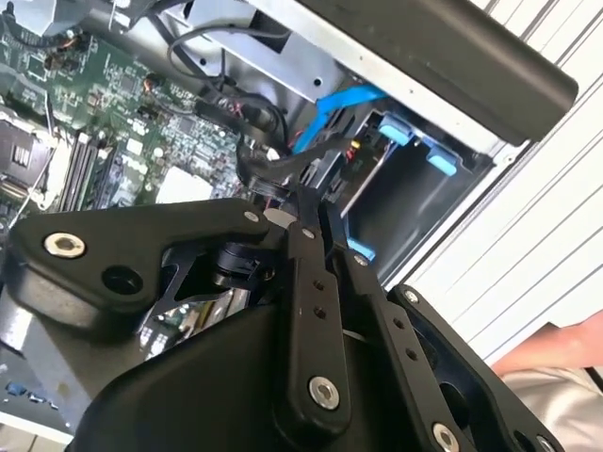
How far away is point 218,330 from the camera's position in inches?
3.03

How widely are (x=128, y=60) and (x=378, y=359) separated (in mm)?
337

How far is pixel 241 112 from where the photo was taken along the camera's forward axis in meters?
0.333

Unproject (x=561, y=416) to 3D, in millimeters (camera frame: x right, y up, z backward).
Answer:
(449, -331, -635)

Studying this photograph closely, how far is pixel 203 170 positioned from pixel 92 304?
31.5cm

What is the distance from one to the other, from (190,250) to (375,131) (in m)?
0.141

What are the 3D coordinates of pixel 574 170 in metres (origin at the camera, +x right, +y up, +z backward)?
(0.256, 0.050, -0.344)

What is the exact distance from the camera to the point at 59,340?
0.208 feet

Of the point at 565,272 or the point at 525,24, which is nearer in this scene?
the point at 525,24

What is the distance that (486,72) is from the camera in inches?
6.53

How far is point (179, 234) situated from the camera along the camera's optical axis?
0.291 ft

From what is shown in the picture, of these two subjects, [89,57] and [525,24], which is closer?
[525,24]

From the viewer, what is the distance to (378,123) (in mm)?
202

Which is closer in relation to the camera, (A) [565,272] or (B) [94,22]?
(B) [94,22]

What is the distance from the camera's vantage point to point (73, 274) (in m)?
0.065

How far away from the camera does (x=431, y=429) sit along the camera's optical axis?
66 millimetres

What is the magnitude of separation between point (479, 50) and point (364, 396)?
15.6cm
